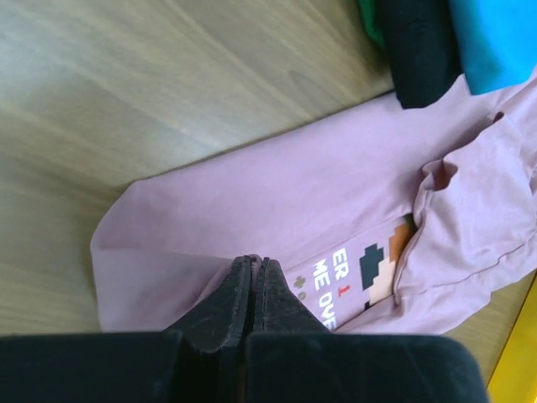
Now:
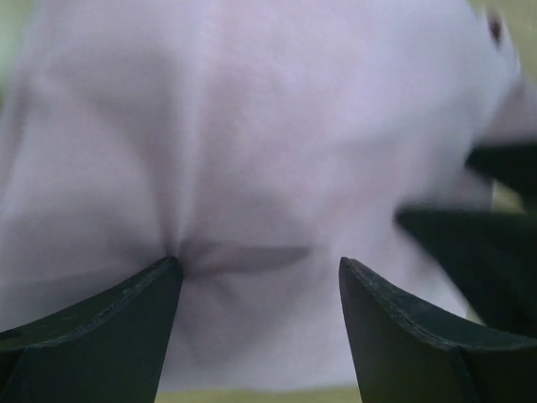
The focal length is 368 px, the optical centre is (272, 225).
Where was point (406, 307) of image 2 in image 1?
on the gripper
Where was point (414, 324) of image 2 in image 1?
on the gripper
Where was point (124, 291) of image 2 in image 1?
on the gripper
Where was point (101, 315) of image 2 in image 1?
on the gripper
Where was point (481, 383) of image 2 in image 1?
on the gripper
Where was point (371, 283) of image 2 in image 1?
on the gripper
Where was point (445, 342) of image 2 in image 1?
on the gripper
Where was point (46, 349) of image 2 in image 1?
on the gripper
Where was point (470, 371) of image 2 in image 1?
on the gripper
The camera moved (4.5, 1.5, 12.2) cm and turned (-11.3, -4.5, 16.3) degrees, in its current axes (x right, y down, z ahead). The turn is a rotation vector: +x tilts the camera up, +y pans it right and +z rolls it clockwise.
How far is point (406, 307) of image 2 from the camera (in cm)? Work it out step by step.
Same point in image 1: it moves with the camera, so can't triangulate
Estimated depth ~ 9.1 cm
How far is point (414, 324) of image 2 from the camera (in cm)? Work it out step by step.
Same point in image 1: it moves with the camera, so can't triangulate
Estimated depth ~ 8.0 cm
